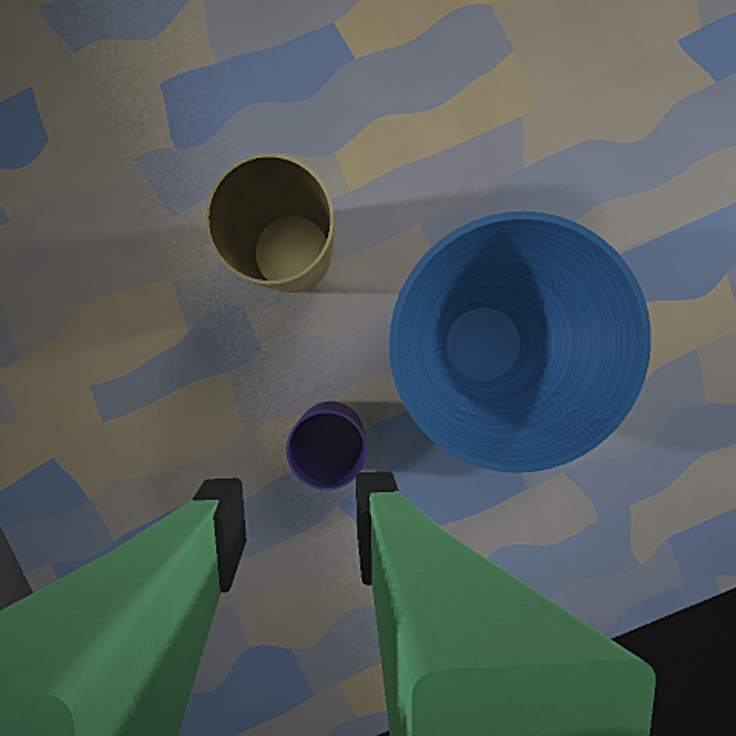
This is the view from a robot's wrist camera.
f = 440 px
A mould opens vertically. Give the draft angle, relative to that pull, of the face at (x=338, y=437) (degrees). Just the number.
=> 90
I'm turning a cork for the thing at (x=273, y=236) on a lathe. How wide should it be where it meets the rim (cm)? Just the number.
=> 6.2
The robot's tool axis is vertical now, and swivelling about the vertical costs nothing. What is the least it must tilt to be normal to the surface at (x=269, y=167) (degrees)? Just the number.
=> 88
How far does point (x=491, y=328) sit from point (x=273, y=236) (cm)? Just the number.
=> 16.7
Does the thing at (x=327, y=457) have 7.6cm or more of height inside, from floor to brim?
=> no
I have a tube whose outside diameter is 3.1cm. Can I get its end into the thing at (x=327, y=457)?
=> yes
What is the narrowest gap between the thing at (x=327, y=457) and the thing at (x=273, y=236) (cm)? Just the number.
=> 7.6
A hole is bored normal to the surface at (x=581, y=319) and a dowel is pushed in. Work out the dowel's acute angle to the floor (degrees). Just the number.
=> 32
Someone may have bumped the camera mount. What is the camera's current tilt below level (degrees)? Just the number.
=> 86
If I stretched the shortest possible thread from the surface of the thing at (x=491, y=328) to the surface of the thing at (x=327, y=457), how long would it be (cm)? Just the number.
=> 3.7
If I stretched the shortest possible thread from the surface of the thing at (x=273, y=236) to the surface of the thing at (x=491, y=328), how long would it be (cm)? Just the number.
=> 4.4
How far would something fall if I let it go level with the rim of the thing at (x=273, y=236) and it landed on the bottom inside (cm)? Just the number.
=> 8.4
